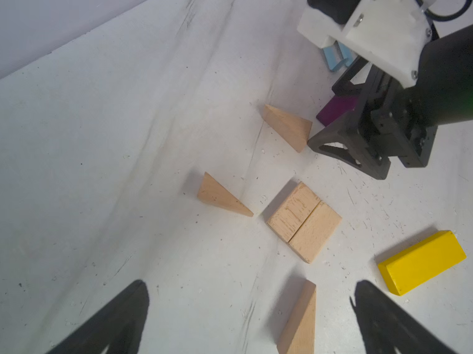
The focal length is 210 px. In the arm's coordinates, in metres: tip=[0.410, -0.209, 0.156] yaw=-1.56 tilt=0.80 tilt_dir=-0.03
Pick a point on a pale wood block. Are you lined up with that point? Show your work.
Pale wood block: pixel (299, 204)
Where the gripper would land if lowered straight down: (248, 268)
Error right in the picture ≈ 0.055 m
Error up in the picture ≈ 0.062 m
Picture right, in the arm's axes = (cos(yaw), sin(yaw)) = (cos(-1.56), sin(-1.56)) = (0.011, -1.000)
Picture up, in the arm's axes = (-sin(yaw), cos(yaw)) = (1.000, 0.011)
Move = error right × picture right + error up × picture up = 0.055 × (0.011, -1.000) + 0.062 × (1.000, 0.011) = (0.063, -0.054) m
Goal = tip + move = (0.410, -0.209) + (0.063, -0.054) = (0.473, -0.263) m
Length of the move = √(0.063² + (-0.054)²) = 0.083 m
Lined up (within 0.02 m)? 0.083 ≥ 0.02, so no
